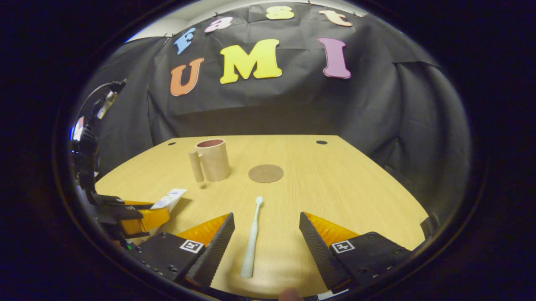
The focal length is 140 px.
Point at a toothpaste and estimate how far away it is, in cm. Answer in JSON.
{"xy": [169, 200], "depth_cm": 18.8}
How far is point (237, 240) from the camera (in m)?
0.16
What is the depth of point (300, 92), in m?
0.61
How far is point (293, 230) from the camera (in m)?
0.17
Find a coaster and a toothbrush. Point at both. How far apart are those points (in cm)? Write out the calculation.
Coaster: pixel (266, 173), depth ≈ 35.1 cm
Toothbrush: pixel (252, 238), depth ≈ 15.7 cm
Difference in the image plane ≈ 8.0 cm
Depth difference = 35.1 - 15.7 = 19.4 cm
Straight-line distance = √(difference in the image plane² + depth difference²) = √(8.0² + 19.4²) = 21.0 cm
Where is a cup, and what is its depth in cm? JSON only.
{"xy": [211, 161], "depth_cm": 29.6}
